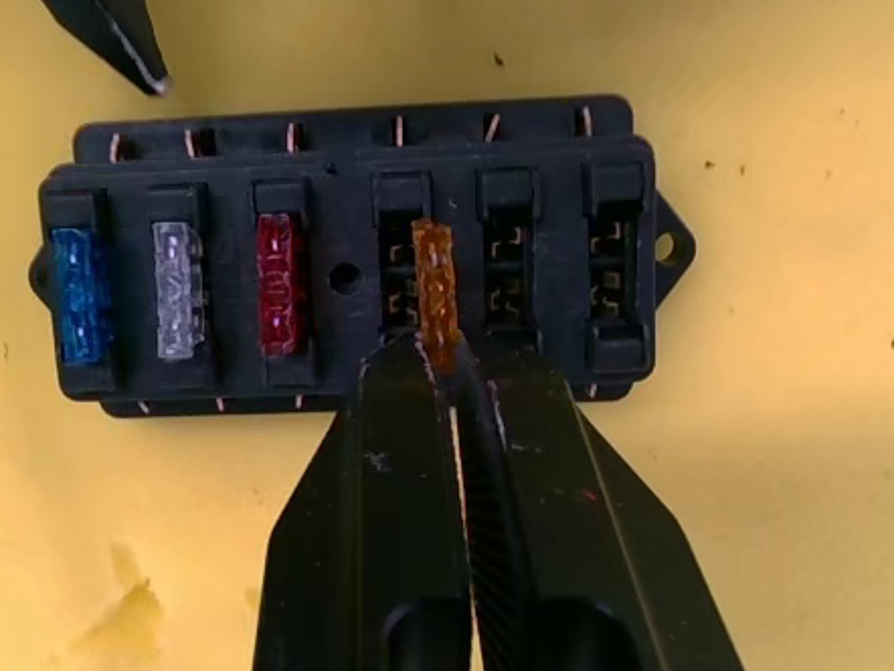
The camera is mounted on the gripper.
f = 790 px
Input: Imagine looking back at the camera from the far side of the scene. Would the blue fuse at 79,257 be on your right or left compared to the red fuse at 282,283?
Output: Right
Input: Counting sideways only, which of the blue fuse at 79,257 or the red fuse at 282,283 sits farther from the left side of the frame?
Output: The red fuse
